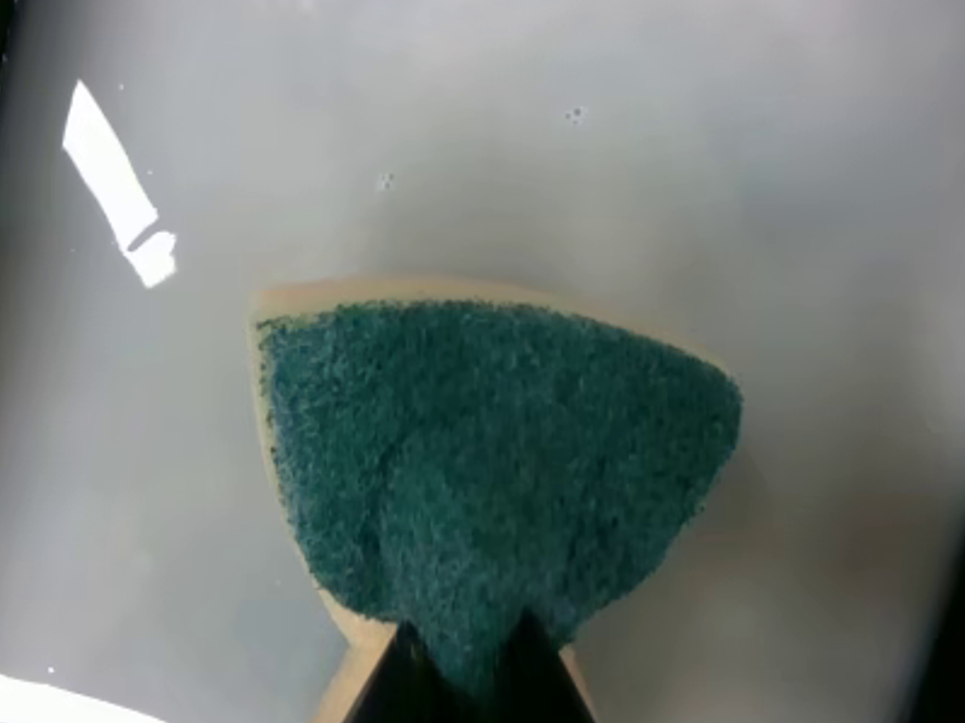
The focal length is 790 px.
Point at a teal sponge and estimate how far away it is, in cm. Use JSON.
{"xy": [504, 436], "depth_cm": 9.3}
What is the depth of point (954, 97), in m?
0.13
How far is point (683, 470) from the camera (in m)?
0.10
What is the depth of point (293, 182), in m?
0.12
